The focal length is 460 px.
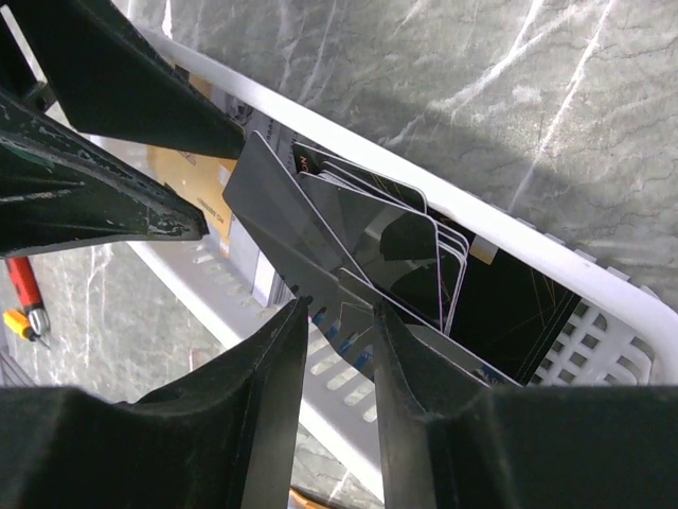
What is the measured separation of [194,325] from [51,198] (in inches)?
6.39

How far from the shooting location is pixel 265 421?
0.08m

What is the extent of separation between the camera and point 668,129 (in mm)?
115

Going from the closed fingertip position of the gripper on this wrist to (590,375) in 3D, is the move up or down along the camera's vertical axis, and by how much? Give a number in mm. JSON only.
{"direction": "down", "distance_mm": 20}

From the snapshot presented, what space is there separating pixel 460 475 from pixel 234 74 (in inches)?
6.04

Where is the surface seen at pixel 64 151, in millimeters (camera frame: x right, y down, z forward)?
(-80, -30, 136)

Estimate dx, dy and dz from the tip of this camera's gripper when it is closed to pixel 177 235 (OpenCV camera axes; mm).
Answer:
(-56, -24, 13)

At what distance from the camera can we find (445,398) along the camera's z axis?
2.84 inches

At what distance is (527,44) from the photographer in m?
0.13

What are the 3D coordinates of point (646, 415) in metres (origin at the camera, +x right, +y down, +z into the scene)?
(0.021, 0.011, 0.031)

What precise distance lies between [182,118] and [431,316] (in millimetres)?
124

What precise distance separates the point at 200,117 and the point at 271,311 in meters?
0.09

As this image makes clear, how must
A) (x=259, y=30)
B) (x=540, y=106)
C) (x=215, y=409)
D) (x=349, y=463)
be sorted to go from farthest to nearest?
(x=259, y=30) → (x=349, y=463) → (x=540, y=106) → (x=215, y=409)

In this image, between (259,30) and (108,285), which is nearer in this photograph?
(259,30)

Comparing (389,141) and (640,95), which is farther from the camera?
(389,141)

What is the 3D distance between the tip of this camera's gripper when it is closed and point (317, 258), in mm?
23

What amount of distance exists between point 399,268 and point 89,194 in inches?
4.03

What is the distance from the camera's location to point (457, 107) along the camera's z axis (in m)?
0.15

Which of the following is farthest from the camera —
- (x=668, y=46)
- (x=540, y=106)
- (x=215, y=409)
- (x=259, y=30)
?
(x=259, y=30)

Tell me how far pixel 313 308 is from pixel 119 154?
0.15 meters

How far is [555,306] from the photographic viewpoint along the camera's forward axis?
5.35 inches

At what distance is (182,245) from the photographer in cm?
23.7

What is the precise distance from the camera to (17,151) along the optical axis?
13.9 centimetres

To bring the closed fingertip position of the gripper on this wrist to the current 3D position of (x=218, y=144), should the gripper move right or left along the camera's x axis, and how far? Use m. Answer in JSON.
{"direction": "left", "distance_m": 0.049}

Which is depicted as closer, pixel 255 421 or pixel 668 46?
pixel 255 421

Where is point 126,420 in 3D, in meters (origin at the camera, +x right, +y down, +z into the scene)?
(-0.019, 0.015, 0.041)

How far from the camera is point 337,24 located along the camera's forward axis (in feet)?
0.58
